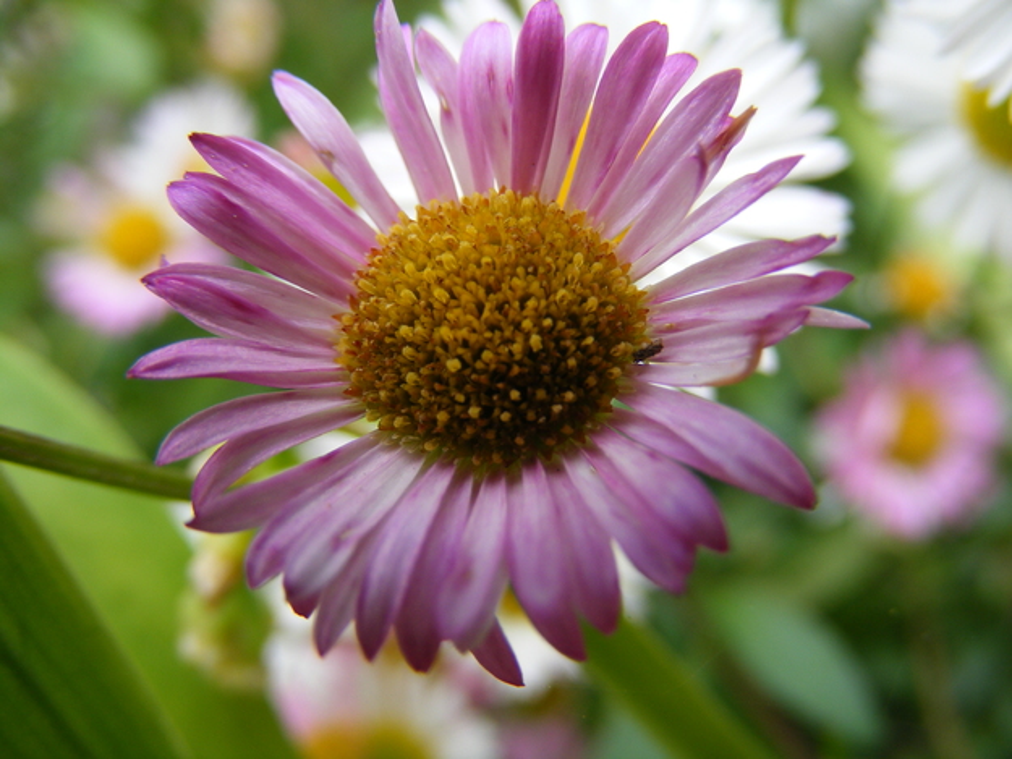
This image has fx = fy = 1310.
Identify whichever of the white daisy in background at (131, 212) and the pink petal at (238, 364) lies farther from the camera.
The white daisy in background
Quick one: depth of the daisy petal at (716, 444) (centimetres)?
Approx. 3.4 centimetres
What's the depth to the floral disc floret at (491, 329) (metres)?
Approx. 0.041 metres
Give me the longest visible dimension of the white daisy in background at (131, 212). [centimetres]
Approx. 2.0 centimetres
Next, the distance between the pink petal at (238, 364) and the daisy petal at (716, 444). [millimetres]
Approx. 14 millimetres
